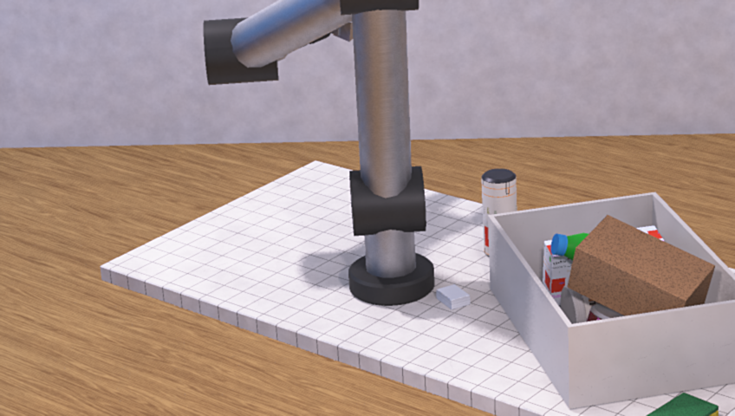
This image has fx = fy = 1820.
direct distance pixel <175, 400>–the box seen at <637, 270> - 1.88 m.
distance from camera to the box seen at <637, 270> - 2.41 m.
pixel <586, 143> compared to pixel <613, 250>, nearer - Pixel <613, 250>.
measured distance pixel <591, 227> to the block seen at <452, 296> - 0.24 m.
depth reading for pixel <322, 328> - 2.65 m.
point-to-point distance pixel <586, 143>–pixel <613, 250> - 2.97 m.
